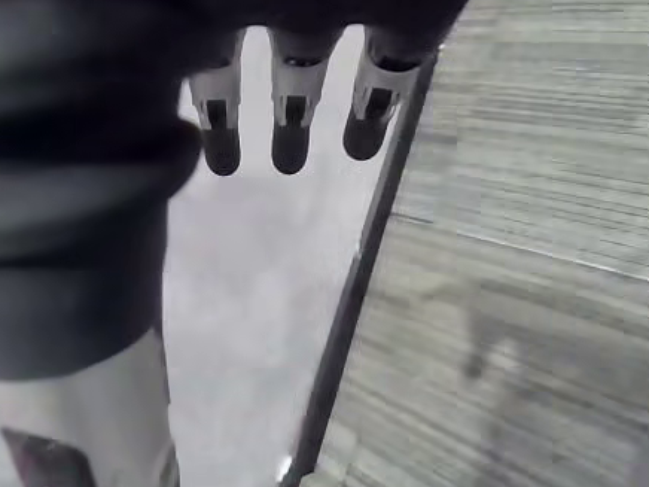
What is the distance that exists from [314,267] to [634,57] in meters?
0.465

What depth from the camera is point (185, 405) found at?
46.1 cm

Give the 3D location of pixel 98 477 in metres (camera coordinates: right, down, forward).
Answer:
(-0.043, 0.045, 0.078)

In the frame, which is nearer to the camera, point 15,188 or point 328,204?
point 15,188

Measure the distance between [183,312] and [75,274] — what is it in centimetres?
40.0

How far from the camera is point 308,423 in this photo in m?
0.678

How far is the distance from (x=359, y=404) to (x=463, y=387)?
160mm

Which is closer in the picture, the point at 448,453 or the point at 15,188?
the point at 15,188

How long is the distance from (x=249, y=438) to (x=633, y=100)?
630 mm

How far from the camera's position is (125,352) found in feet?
0.225

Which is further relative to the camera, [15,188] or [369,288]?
[369,288]

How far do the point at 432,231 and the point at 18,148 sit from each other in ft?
2.257

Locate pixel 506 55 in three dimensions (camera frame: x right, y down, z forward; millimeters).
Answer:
(254, -265, 700)

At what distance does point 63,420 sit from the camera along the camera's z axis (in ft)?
0.215

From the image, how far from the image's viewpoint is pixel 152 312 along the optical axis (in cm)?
7.3

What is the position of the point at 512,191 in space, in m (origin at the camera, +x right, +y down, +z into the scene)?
(0.249, -0.069, 0.658)

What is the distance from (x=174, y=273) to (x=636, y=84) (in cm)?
59.2

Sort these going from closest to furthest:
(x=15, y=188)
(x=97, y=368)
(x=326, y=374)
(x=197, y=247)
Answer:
(x=15, y=188) → (x=97, y=368) → (x=197, y=247) → (x=326, y=374)

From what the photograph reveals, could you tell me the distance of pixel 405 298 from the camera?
2.311 ft

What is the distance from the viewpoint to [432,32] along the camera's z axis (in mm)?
84

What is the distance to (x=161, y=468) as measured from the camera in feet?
0.301

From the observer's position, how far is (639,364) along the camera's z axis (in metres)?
0.554

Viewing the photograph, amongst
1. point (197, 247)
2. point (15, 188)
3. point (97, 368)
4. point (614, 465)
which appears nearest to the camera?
point (15, 188)
